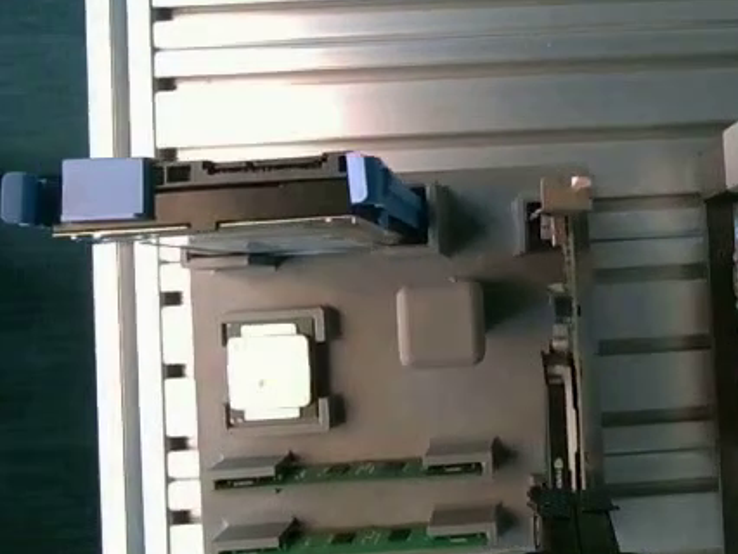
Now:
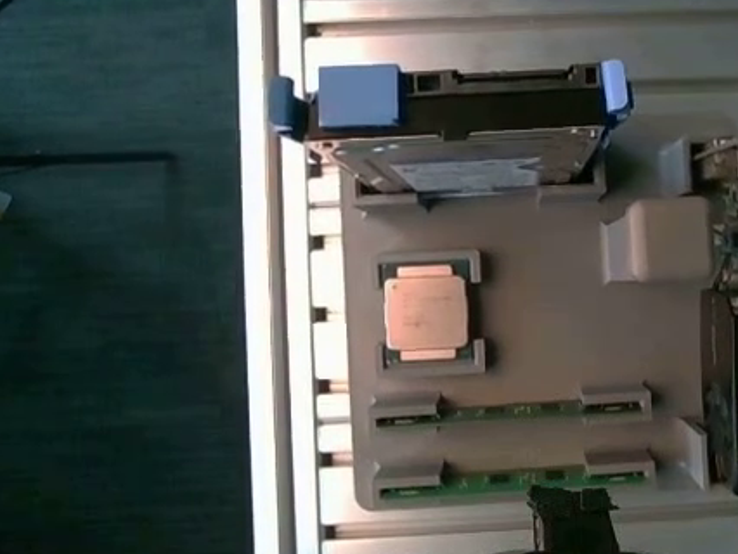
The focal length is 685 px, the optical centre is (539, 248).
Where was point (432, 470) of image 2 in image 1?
[276, 530]
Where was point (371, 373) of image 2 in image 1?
[216, 432]
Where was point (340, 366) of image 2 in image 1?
[192, 423]
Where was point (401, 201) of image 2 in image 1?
[231, 264]
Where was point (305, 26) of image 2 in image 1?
[157, 81]
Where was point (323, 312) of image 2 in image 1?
[178, 368]
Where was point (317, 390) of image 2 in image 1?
[169, 447]
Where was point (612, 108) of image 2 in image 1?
[355, 200]
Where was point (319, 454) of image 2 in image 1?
[170, 512]
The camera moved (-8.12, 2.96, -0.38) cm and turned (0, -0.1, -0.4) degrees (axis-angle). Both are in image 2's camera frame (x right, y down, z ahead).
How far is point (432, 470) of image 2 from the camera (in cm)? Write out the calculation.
Same point in image 1: (276, 530)
Lens distortion: small
Corrected for the turn = (276, 530) rotated by (0, 0.1, 0.4) degrees = (275, 528)
Parallax in x = 275 − 432 = -157 px
Pixels from centre = 275 − 539 = -264 px
Depth = (focal length × move right − pixels from centre × move ahead) / parallax = (685 × (-8.12) − (-264) × (-0.38)) / (-157) = (-5562.2 − 100.32) / (-157) = -5662.52 / (-157) = 36.1 cm
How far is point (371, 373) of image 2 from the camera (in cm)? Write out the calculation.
Same point in image 1: (216, 432)
Lens distortion: small
Corrected for the turn = (216, 432) rotated by (0, 0.1, 0.4) degrees = (216, 430)
Parallax in x = 216 − 371 = -155 px
Pixels from centre = 216 − 539 = -323 px
Depth = (focal length × move right − pixels from centre × move ahead) / parallax = (685 × (-8.12) − (-323) × (-0.38)) / (-155) = (-5562.2 − 122.74) / (-155) = -5684.94 / (-155) = 36.7 cm
